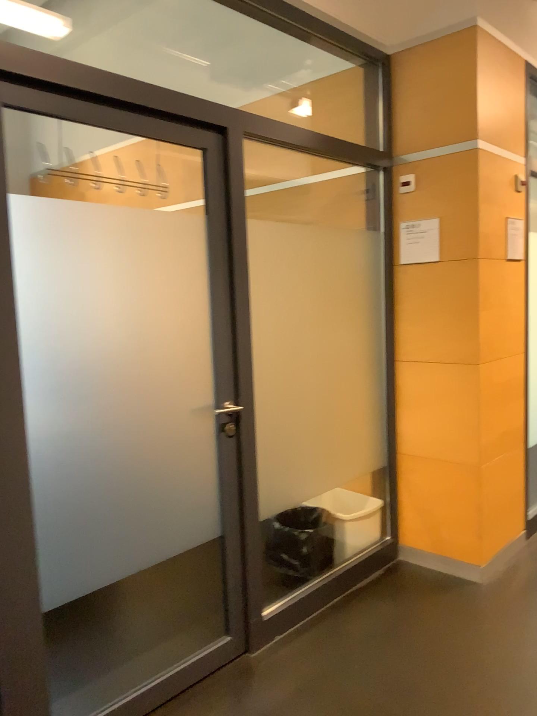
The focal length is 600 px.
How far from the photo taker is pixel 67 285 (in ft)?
5.95

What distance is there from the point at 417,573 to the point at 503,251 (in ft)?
5.55

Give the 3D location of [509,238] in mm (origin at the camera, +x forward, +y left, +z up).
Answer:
(2986, -1199, 592)

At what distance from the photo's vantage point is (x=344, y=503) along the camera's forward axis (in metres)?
3.37

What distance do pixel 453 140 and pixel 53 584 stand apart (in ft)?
8.15

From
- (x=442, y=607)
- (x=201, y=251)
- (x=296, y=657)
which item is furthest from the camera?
(x=442, y=607)

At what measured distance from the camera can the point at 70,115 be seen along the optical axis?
178 centimetres

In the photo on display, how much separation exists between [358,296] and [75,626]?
2.09m

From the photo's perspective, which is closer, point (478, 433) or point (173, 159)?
point (478, 433)

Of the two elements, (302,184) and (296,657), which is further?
(302,184)

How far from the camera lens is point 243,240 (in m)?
2.32

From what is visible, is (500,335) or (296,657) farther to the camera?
(500,335)

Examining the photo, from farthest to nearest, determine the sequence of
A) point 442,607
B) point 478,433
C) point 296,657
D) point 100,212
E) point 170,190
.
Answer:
point 170,190 > point 478,433 > point 442,607 > point 296,657 > point 100,212

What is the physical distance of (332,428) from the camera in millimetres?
2967

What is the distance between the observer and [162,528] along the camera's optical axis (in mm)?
2107

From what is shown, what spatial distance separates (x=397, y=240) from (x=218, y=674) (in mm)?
2140

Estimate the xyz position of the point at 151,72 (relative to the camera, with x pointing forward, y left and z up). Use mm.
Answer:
(4262, 848, 2024)

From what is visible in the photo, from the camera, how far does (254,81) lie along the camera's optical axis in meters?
3.71

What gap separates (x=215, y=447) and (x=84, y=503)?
22.6 inches

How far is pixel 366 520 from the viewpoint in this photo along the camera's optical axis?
3.24 meters

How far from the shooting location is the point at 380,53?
3.01 meters

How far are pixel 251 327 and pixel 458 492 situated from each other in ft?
4.60

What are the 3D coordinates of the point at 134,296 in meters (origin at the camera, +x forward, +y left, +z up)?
(2.00, 0.45, 0.20)
